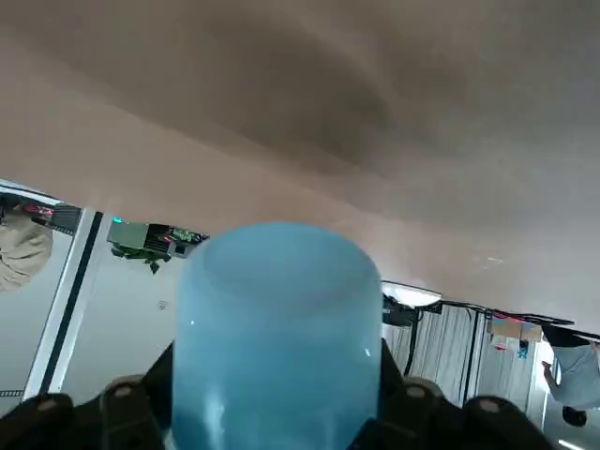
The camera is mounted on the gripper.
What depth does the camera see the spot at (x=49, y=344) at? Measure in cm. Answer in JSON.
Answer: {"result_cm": 48.5}
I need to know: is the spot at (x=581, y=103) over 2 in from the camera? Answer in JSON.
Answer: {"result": true}
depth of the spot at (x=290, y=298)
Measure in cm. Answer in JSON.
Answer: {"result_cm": 8.4}
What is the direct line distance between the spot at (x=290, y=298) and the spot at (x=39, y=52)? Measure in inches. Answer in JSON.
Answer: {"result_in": 3.5}
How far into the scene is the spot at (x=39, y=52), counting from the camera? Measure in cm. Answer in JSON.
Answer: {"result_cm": 9.3}
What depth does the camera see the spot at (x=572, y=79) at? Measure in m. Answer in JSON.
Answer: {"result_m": 0.060}
